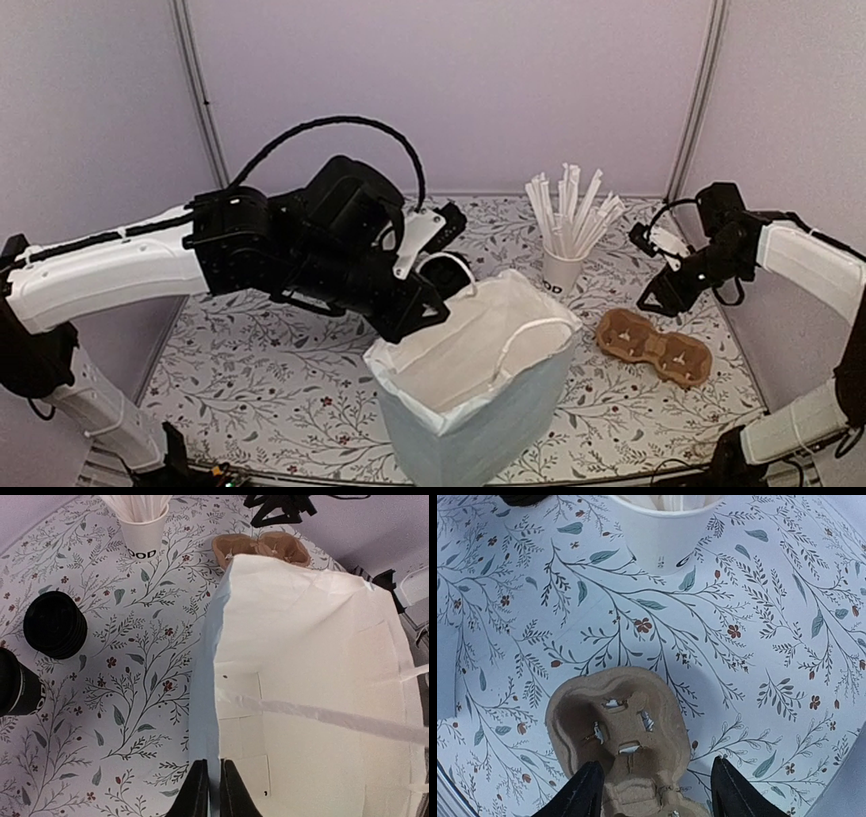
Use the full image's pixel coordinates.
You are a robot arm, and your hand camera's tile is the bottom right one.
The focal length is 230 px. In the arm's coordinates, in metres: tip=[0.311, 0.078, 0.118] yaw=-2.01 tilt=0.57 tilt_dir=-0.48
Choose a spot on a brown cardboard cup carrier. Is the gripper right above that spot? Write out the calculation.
Brown cardboard cup carrier: at (615, 730)
Where the gripper would land: (652, 726)
Error right in the picture: about -0.034 m
Error up in the picture: about -0.003 m
Picture right, in the arm's axes = (cos(yaw), sin(yaw)) = (cos(-2.01), sin(-2.01)) = (-0.425, -0.905)
Picture up, in the arm's axes = (-sin(yaw), cos(yaw)) = (0.905, -0.425)
Move = error right * picture right + error up * picture up = -0.034 * (-0.425, -0.905) + (-0.003) * (0.905, -0.425) = (0.012, 0.032) m
New position = tip + move = (0.311, 0.078) + (0.012, 0.032) = (0.323, 0.110) m
Length of the move = sqrt(0.012^2 + 0.032^2) = 0.034 m
Lined up (within 0.02 m)? 0.034 >= 0.02, so no
